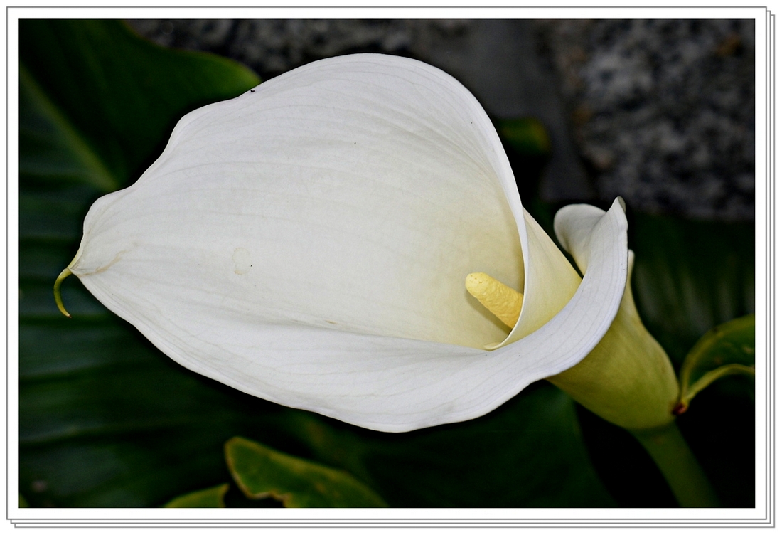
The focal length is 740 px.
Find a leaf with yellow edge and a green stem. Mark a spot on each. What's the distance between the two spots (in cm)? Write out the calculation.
Leaf with yellow edge: at (292, 479), depth ≈ 22.3 cm
Green stem: at (678, 466), depth ≈ 20.7 cm
Gap across the image ≈ 11.0 cm
Depth gap = 22.3 - 20.7 = 1.6 cm
Total distance = √(gap across the image² + depth gap²) = √(11.0² + 1.6²) = 11.1 cm
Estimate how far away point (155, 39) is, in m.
0.216
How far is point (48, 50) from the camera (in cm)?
21.4
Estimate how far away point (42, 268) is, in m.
0.219
